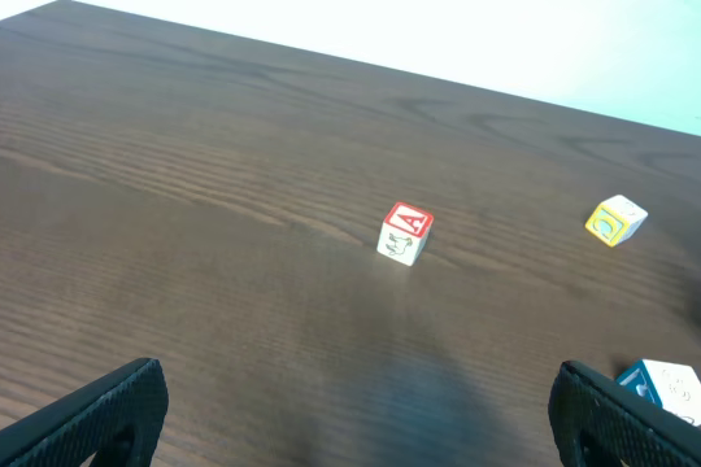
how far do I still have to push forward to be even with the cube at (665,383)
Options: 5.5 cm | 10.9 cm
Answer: 10.9 cm
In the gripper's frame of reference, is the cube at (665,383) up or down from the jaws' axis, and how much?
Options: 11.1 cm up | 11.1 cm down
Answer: 11.1 cm down
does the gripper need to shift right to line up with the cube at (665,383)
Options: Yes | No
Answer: Yes
